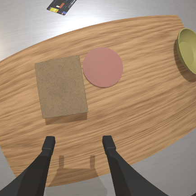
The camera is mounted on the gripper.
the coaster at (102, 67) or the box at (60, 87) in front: the box
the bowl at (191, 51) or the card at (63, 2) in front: the card
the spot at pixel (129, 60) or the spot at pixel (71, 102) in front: the spot at pixel (71, 102)
